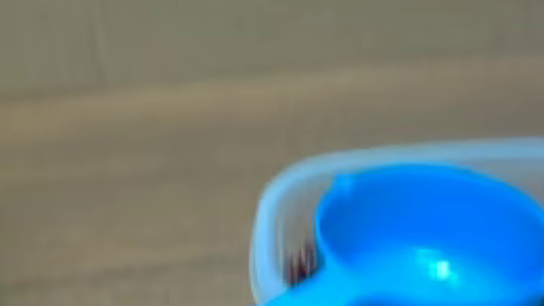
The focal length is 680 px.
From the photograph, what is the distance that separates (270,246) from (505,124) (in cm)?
27.5

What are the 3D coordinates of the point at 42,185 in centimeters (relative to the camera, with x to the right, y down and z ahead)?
(-16.5, 2.3, 46.9)

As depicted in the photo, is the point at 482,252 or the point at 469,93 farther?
the point at 469,93

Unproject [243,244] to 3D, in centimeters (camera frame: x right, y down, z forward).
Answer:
(-1.7, 5.3, 39.5)

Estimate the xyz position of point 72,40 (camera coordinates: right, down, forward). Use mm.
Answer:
(-180, -101, 595)

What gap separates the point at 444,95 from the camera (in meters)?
0.539

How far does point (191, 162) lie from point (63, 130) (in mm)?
132

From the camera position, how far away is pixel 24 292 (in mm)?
366

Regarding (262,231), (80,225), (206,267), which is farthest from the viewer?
(80,225)

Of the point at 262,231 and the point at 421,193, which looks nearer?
the point at 262,231

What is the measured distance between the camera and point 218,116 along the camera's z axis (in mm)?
540

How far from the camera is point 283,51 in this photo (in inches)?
23.74

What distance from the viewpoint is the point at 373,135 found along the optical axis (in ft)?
1.626

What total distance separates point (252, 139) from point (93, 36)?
0.194 m

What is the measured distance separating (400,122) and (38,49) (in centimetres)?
32.1

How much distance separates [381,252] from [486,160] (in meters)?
0.061

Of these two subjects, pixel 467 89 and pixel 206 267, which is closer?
pixel 206 267

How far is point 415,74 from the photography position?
1.894ft

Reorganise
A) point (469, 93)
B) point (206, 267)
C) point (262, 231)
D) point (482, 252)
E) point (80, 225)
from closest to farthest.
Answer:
point (262, 231)
point (482, 252)
point (206, 267)
point (80, 225)
point (469, 93)

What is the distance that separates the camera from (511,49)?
600 mm

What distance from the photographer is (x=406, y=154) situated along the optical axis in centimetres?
32.2

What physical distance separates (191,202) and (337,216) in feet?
0.541

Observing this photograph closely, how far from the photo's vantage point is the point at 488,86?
21.51 inches
